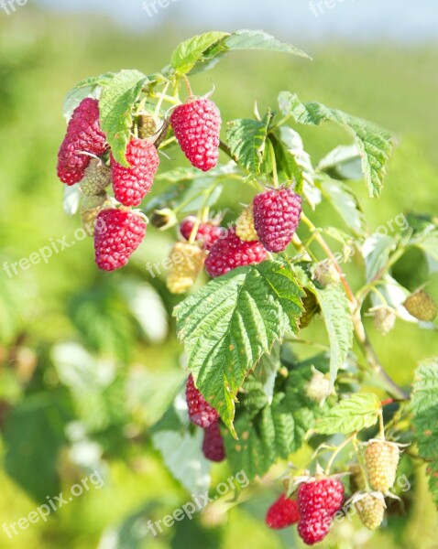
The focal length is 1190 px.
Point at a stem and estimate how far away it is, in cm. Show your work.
Position in the image: (356, 319)
Edge pixels: (301, 213), (397, 396)
Apparent size = √((397 − 301)² + (396 − 213)²) = 207 px
Real size ≈ 7.6 cm
Distance = focal length × real size ÷ apparent size = 1190 × 7.6 ÷ 207 = 43.7 cm
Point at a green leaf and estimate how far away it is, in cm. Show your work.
Position in the image: (236, 327)
Edge pixels: (198, 387), (279, 261)
Apparent size = √((279 − 198)² + (387 − 261)²) = 150 px
Real size ≈ 4.9 cm
Distance = focal length × real size ÷ apparent size = 1190 × 4.9 ÷ 150 = 38.9 cm
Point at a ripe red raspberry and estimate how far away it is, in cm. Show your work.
Position in the image: (81, 142)
Edge pixels: (67, 184), (94, 99)
Apparent size = √((94 − 67)² + (184 − 99)²) = 89 px
Real size ≈ 2.9 cm
Distance = focal length × real size ÷ apparent size = 1190 × 2.9 ÷ 89 = 38.8 cm
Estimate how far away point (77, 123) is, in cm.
38.9
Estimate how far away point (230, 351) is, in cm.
38.8
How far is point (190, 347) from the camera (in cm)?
38.8
